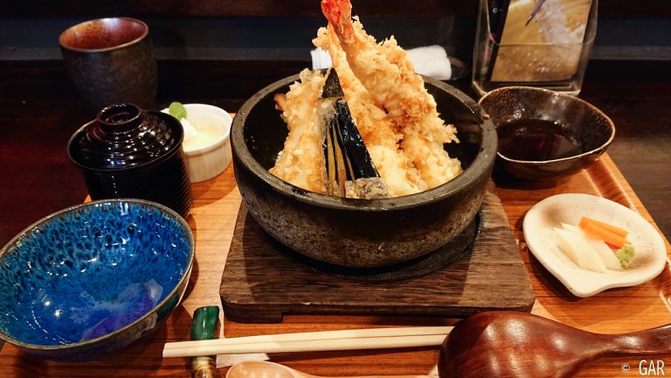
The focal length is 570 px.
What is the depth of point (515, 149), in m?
0.455
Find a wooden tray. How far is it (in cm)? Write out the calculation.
Pixel: (377, 292)
Edges: (220, 287), (524, 271)
Size in pixels = sqrt((524 - 220)^2 + (287 - 271)^2) = 304 px
Actual size ≈ 18.3 cm
Distance from the camera = focal length * actual size / size in pixels = 570 * 18.3 / 304 = 34.3 cm
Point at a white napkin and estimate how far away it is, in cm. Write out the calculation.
Pixel: (417, 55)
Edges: (312, 59), (450, 64)
Size in pixels = sqrt((450 - 312)^2 + (64 - 59)^2) = 138 px
Actual size ≈ 14.9 cm
Distance from the camera = focal length * actual size / size in pixels = 570 * 14.9 / 138 = 61.5 cm
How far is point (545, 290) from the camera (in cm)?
36.3
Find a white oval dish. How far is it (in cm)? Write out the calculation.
Pixel: (598, 211)
Edges: (522, 223), (666, 262)
Size in pixels = sqrt((666 - 522)^2 + (262 - 223)^2) = 149 px
Actual size ≈ 9.9 cm
Distance from the camera = focal length * actual size / size in pixels = 570 * 9.9 / 149 = 37.9 cm
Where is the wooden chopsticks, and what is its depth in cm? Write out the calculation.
Pixel: (313, 342)
Edges: (163, 350), (449, 332)
Size in pixels = sqrt((449 - 163)^2 + (350 - 332)^2) = 287 px
Actual size ≈ 16.2 cm
Distance from the camera = focal length * actual size / size in pixels = 570 * 16.2 / 287 = 32.2 cm
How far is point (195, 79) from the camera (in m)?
0.652
